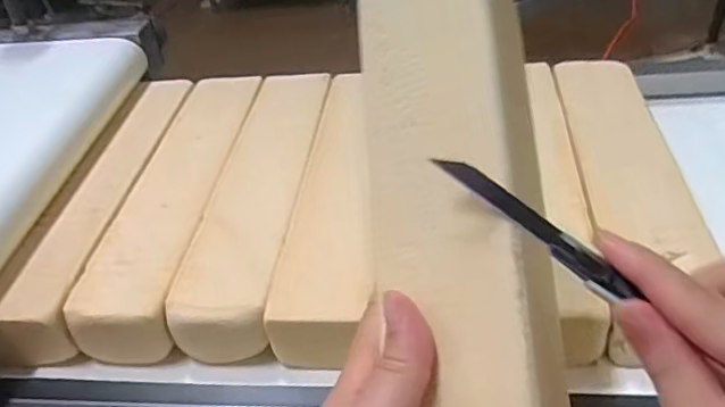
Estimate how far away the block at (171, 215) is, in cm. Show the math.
Opposite edges: (201, 81), (107, 362)
Real size ≈ 28.1 cm
Size in pixels = √((201 - 107)² + (362 - 81)²) = 296 px
Focal length ≈ 640 px
Distance from the camera = focal length × real size / size in pixels = 640 × 28.1 / 296 = 60.8 cm
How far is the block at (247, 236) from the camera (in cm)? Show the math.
Opposite edges: (275, 77), (207, 362)
Real size ≈ 27.2 cm
Size in pixels = √((275 - 207)² + (362 - 77)²) = 293 px
Distance from the camera = focal length × real size / size in pixels = 640 × 27.2 / 293 = 59.4 cm
